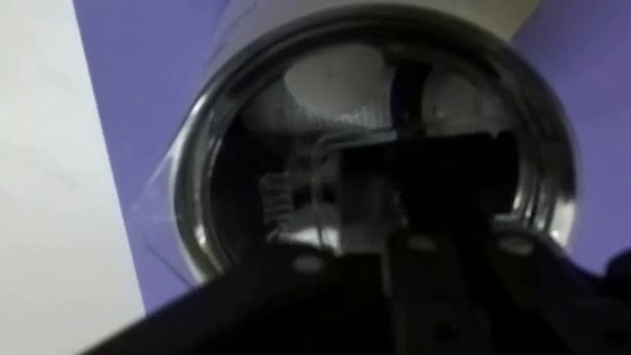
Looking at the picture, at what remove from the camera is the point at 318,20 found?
15.5 cm

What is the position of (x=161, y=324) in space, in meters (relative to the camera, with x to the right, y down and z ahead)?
(-0.020, 0.019, 0.106)

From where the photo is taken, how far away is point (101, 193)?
0.280m

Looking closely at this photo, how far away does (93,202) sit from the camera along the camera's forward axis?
0.281 metres

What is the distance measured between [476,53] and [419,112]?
0.020 meters

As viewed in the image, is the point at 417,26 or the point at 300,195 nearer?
the point at 417,26

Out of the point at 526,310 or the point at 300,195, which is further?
the point at 300,195

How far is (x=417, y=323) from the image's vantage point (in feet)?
0.334

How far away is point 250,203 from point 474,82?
0.053m

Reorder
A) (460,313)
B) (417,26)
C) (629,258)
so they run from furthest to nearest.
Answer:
1. (417,26)
2. (629,258)
3. (460,313)

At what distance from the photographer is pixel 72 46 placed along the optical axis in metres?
0.257

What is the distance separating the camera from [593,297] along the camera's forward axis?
111mm

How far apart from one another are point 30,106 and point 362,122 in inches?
5.50

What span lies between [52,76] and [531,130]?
162mm

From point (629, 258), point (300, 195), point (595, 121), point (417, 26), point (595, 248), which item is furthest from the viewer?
point (595, 248)

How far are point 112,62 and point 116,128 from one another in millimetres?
23

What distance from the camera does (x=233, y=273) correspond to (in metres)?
0.119

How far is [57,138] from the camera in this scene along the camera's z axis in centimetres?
27.0

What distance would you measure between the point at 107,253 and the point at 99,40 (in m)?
0.079

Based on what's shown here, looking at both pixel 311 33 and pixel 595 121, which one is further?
pixel 595 121

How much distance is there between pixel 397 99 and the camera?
0.169 meters

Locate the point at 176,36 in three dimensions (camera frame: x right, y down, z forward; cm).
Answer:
(-4.4, -4.5, 25.5)

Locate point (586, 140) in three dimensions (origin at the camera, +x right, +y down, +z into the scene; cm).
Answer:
(8.8, -1.2, 27.3)
